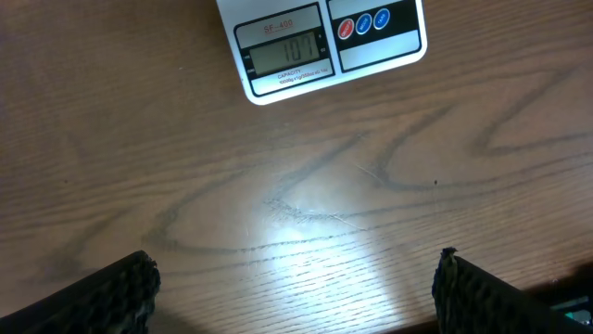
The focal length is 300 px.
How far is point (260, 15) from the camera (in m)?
0.225
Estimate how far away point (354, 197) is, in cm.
27.4
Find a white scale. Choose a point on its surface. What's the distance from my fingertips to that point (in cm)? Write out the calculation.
Where the fingertips would meet: at (295, 274), depth: about 9.5 cm
White scale: at (308, 45), depth: about 23.4 cm
Ahead = object depth - fingertip depth = 23.4 - 9.5 = 13.9 cm
Right of the fingertips: about 0.8 cm
Down from the fingertips: about -12.8 cm
Total distance = sqrt(ahead^2 + right^2 + down^2) = sqrt(13.9^2 + 0.8^2 + (-12.8)^2) = 18.9 cm
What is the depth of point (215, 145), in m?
0.262
